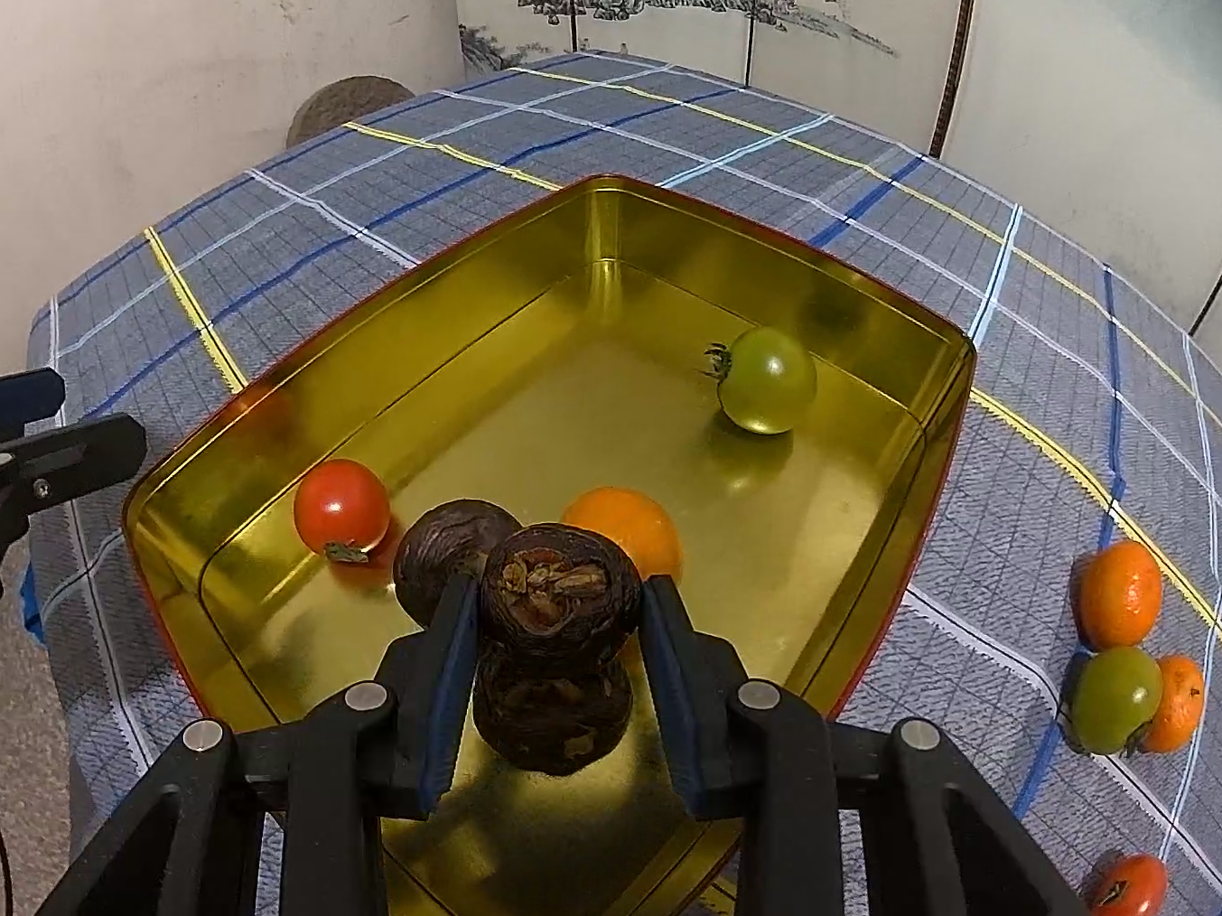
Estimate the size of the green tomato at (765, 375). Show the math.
Real size ≈ 3.6 cm
Endpoints: (754, 328), (779, 433)
Size in pixels = √((779 − 754)² + (433 − 328)²) = 108 px
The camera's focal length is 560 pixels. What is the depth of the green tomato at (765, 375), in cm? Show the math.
Depth = focal length × real size ÷ size in pixels = 560 × 3.6 ÷ 108 = 18.7 cm
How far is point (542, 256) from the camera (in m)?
0.23
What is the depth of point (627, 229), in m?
0.24
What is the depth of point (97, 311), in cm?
29.5
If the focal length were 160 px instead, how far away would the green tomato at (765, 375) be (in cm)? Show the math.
Depth = focal length × real size ÷ size in pixels = 160 × 3.6 ÷ 108 = 5.3 cm
